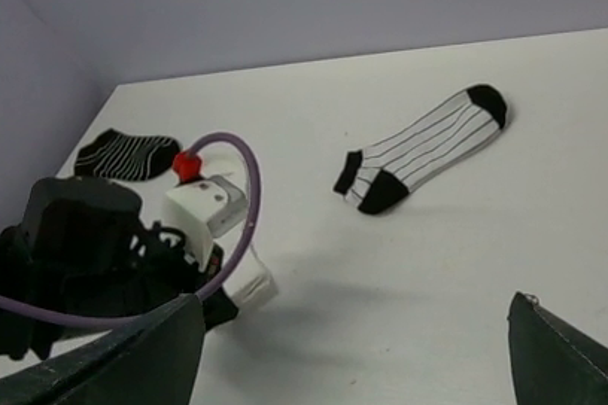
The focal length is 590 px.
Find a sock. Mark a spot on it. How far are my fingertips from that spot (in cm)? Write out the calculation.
Where the fingertips would meet: pixel (353, 311), depth ≈ 14.9 cm
Sock: pixel (383, 173), depth ≈ 63.0 cm
Ahead = object depth - fingertip depth = 63.0 - 14.9 = 48.1 cm
Right of the fingertips ≈ 1.5 cm
Down from the fingertips ≈ -8.8 cm
Distance = sqrt(ahead^2 + right^2 + down^2) = sqrt(48.1^2 + 1.5^2 + (-8.8)^2) = 48.9 cm
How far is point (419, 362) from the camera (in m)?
0.505
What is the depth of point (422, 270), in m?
0.557
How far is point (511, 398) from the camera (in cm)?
46.0
